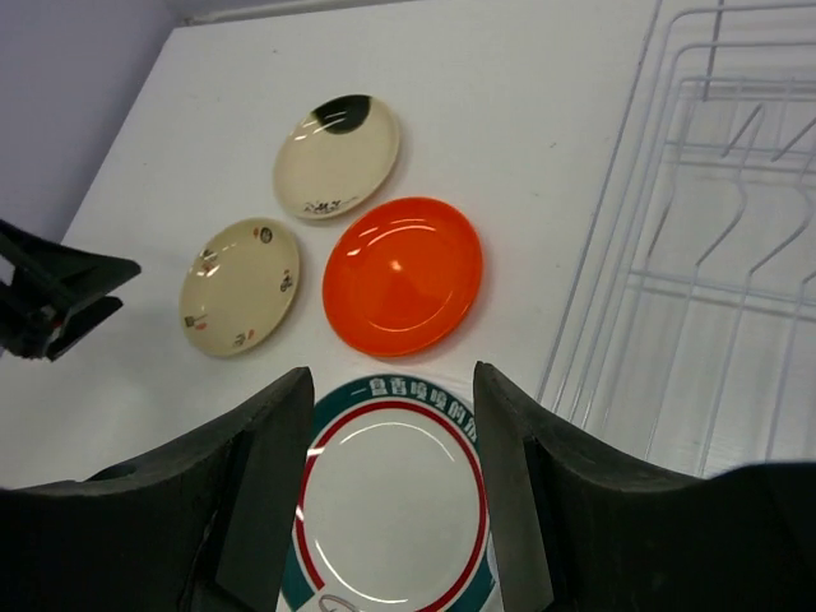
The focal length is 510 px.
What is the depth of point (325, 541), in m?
0.393
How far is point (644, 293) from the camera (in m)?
0.367
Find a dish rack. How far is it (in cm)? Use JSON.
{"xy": [684, 353], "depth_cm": 34.3}
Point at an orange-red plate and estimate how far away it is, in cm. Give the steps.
Position in the image: (403, 268)
Edge pixels: (334, 327), (471, 227)
Apparent size = sqrt((471 - 334)^2 + (327 - 227)^2) = 170 px
True size ≈ 14.8 cm
Depth = focal length * true size / apparent size = 510 * 14.8 / 170 = 44.4 cm
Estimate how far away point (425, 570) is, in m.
0.356
